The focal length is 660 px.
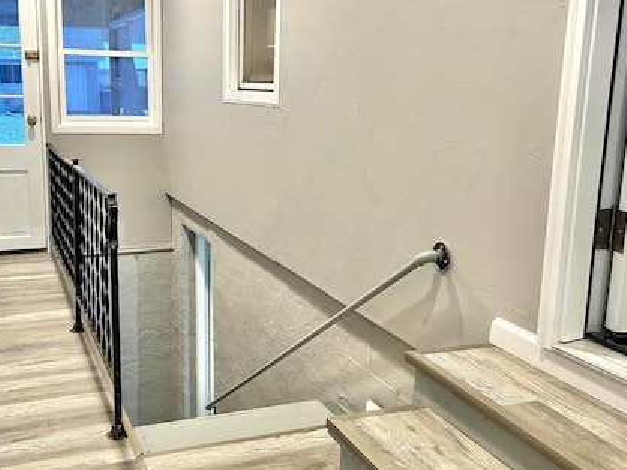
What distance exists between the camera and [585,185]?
1.61 m

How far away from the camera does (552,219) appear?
65.3 inches

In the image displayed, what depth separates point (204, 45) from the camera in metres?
4.24

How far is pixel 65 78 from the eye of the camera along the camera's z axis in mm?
4997

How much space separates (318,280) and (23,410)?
134cm

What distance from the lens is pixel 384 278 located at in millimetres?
2420

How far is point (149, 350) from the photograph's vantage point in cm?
560

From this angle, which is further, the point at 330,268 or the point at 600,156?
the point at 330,268

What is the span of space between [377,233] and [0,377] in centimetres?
177

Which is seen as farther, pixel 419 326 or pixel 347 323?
pixel 347 323

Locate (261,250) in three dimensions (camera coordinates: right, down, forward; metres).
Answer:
(-0.28, 0.08, 3.56)

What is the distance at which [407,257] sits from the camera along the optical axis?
7.50ft

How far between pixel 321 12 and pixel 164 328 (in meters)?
3.59

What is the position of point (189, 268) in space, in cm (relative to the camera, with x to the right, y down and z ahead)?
(-99, 26, 520)

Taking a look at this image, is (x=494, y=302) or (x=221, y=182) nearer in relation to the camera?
(x=494, y=302)

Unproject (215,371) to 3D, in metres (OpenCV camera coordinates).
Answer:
(-0.69, 0.95, 4.55)

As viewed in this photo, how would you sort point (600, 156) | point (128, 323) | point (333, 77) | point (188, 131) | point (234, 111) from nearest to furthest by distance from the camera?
1. point (600, 156)
2. point (333, 77)
3. point (234, 111)
4. point (188, 131)
5. point (128, 323)

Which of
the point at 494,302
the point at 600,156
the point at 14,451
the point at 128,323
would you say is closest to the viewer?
the point at 600,156

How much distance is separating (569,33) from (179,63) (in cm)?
367

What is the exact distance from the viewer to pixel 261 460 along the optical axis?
7.32 ft

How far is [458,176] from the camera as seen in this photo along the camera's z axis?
6.60 ft

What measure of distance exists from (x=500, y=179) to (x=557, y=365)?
517mm

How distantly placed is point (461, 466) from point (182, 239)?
4.09 metres
